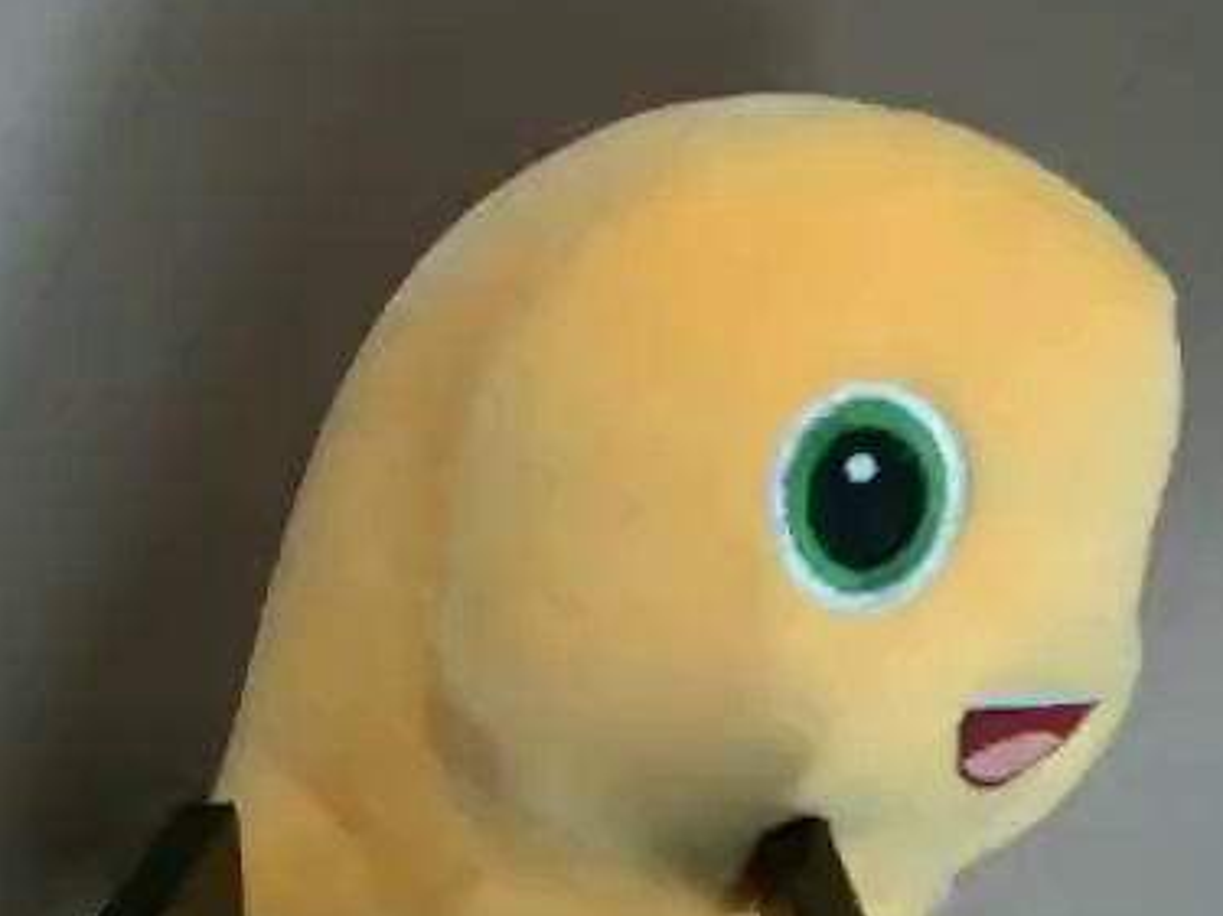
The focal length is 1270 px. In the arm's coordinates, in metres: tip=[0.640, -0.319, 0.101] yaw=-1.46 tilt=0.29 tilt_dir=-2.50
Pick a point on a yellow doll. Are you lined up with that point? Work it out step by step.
Yellow doll: at (732, 497)
Spot straight below the gripper: (506, 858)
Offset right in the image: about 0.025 m
Offset up in the image: about 0.051 m
Image right, in the arm's axes = (cos(yaw), sin(yaw)) = (cos(-1.46), sin(-1.46)) = (0.111, -0.994)
Image up, in the arm's axes = (-sin(yaw), cos(yaw)) = (0.994, 0.111)
Move = offset right * image right + offset up * image up = 0.025 * (0.111, -0.994) + 0.051 * (0.994, 0.111) = (0.053, -0.019) m
Goal = tip + move = (0.640, -0.319) + (0.053, -0.019) = (0.693, -0.338) m
Length of the move = sqrt(0.053^2 + (-0.019)^2) = 0.056 m
Lined up (within 0.02 m)? 0.056 >= 0.02, so no
